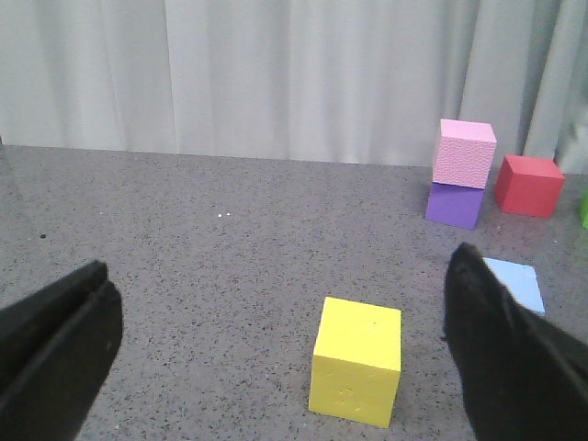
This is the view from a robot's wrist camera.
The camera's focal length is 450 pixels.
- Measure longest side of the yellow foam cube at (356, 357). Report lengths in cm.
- I make the yellow foam cube at (356, 357) about 8.3 centimetres.
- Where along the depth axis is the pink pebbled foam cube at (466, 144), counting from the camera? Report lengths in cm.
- Somewhere near 51.7 centimetres.
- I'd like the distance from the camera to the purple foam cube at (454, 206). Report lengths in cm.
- It's about 56.1 centimetres away.
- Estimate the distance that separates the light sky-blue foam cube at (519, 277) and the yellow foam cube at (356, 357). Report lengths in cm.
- Approximately 18.0 centimetres.
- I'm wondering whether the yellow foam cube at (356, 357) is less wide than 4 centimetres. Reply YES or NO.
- NO
